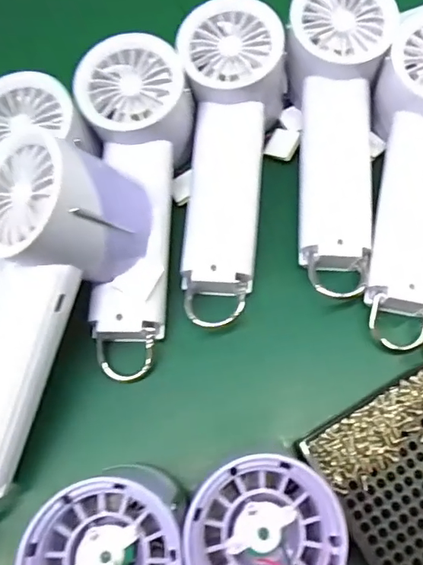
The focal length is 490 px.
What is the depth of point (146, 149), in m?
0.254
